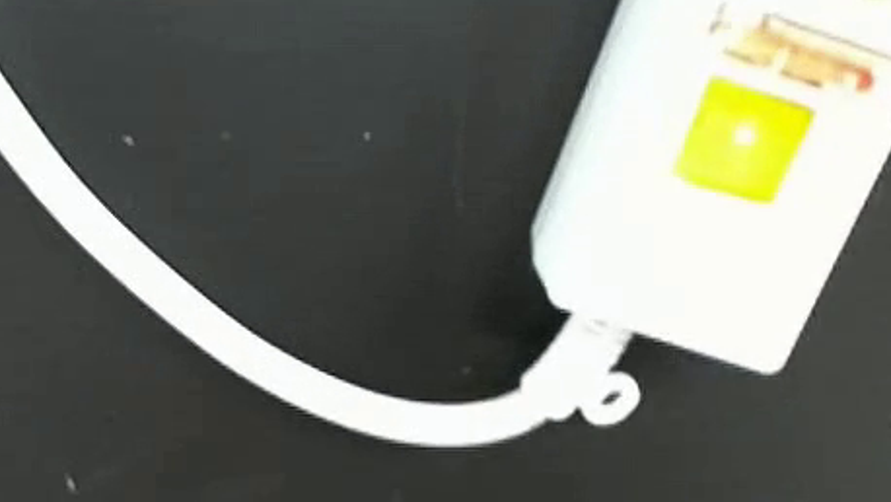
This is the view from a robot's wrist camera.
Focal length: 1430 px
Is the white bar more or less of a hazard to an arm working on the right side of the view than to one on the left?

more

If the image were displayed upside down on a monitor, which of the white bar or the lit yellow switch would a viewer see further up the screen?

the white bar

